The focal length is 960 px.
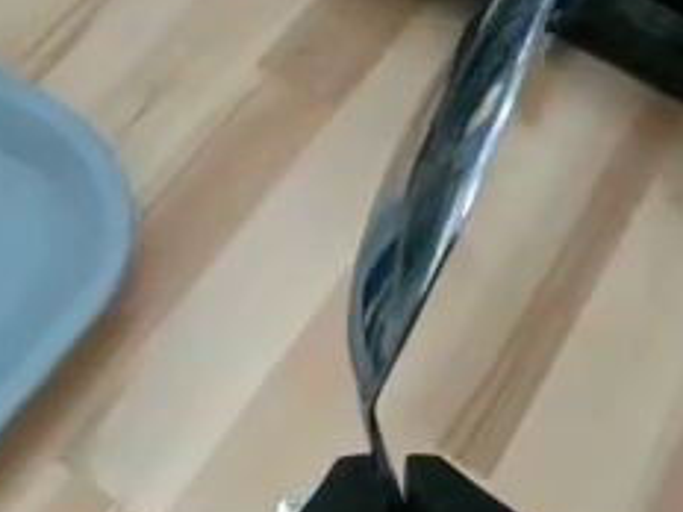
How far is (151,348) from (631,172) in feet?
0.732

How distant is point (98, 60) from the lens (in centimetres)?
42.1

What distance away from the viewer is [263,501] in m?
0.322

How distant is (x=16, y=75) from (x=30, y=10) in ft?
0.128

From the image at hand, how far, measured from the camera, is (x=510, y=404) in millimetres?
355

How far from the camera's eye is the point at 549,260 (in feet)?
1.295

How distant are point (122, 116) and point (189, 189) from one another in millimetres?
47

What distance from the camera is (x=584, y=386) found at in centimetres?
36.4

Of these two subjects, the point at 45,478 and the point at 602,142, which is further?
the point at 602,142

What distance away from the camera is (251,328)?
359mm

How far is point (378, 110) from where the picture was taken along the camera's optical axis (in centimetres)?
42.7

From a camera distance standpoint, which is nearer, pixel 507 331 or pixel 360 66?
pixel 507 331

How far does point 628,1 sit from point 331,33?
13.7cm

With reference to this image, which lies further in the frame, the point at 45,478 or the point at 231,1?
the point at 231,1

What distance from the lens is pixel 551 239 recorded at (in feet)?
1.315

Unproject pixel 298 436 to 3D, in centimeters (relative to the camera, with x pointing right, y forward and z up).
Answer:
(-1.5, 33.7, -6.5)

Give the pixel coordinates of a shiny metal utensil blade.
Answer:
(454, 148)

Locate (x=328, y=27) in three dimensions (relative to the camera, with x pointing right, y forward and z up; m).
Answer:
(-0.006, 0.451, 0.105)
